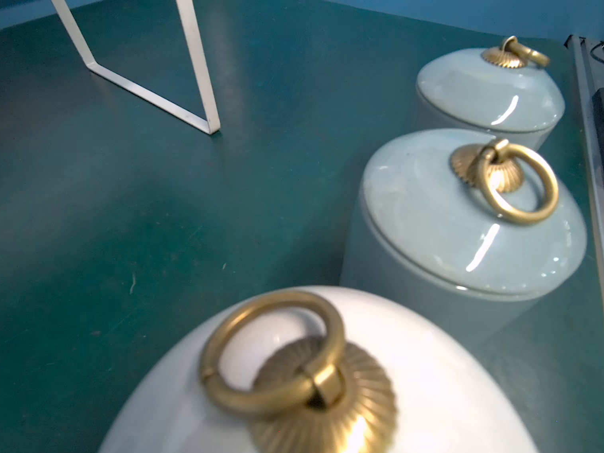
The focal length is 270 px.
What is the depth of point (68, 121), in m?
0.228
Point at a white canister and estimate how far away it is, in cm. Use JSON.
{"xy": [463, 257], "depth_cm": 7.5}
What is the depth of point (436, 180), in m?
0.084
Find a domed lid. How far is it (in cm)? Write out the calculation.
Position in the image: (492, 86)
Edge pixels: (435, 106), (550, 77)
Size in the image = √((550 - 435)² + (106 - 77)²) = 119 px
Real size ≈ 5.9 cm
Depth = focal length · real size / size in the image = 270 · 5.9 / 119 = 13.4 cm
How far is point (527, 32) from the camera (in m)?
0.419
